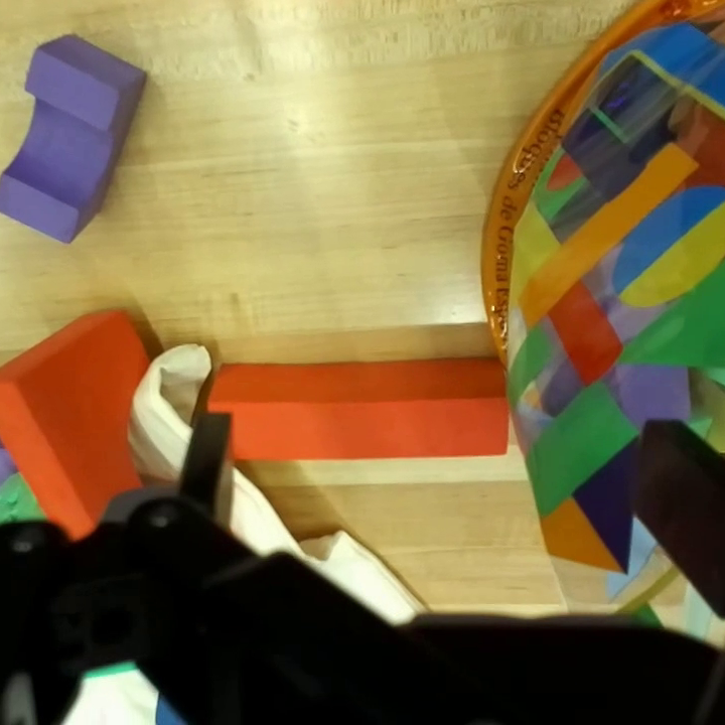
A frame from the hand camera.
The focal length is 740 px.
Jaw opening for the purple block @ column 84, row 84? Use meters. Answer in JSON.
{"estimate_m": 0.041}
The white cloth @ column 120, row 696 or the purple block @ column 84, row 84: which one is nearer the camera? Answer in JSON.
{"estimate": "purple block"}
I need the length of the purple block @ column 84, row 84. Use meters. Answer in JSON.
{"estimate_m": 0.081}
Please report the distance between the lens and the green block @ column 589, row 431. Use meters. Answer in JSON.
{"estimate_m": 0.195}
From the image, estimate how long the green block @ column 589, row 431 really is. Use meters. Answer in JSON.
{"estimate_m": 0.033}
